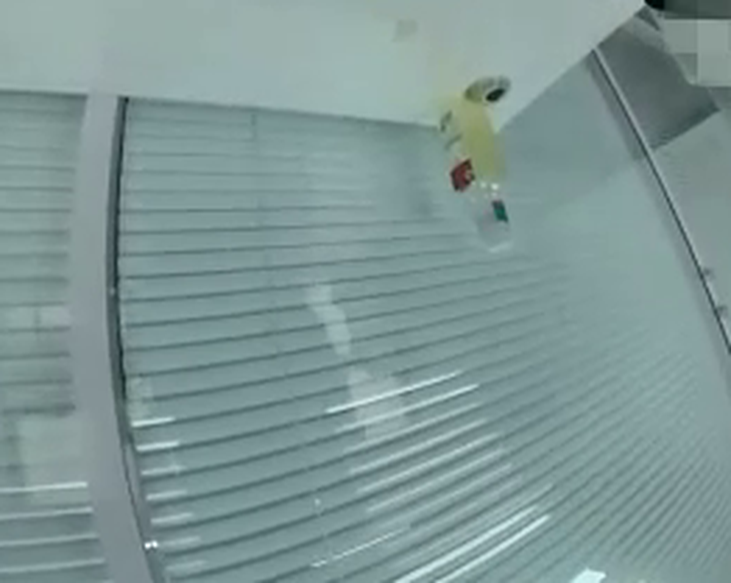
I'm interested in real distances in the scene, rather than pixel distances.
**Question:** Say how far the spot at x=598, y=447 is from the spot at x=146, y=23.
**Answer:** About 73.0 cm.

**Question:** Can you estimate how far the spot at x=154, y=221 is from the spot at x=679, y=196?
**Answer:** They're about 108.3 cm apart.

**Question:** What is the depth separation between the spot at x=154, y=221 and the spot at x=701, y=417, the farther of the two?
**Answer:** It's 25.1 cm deeper.

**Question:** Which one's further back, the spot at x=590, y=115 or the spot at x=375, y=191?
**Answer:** The spot at x=590, y=115 sits farther back.

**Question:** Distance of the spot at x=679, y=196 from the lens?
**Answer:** That's 84.3 cm.

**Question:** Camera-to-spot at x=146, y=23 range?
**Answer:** Roughly 29.8 cm.

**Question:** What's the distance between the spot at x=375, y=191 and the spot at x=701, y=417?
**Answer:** It's about 74.5 cm.

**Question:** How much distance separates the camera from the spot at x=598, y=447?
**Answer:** Depth: 55.4 cm.

